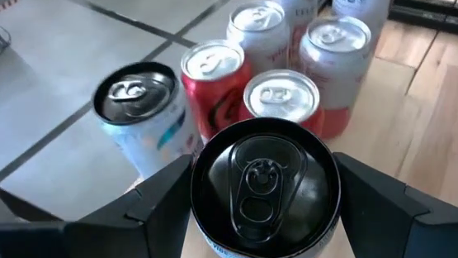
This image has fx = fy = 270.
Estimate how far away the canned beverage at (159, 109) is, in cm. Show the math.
Real size ≈ 4.9 cm
Edges: (110, 135), (186, 96)
Size in the image = √((186 − 110)² + (135 − 96)²) = 85 px
Depth = focal length × real size / size in the image = 270 × 4.9 / 85 = 15.6 cm
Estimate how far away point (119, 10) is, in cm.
255.9
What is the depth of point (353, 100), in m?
0.263
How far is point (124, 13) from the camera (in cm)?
251.3
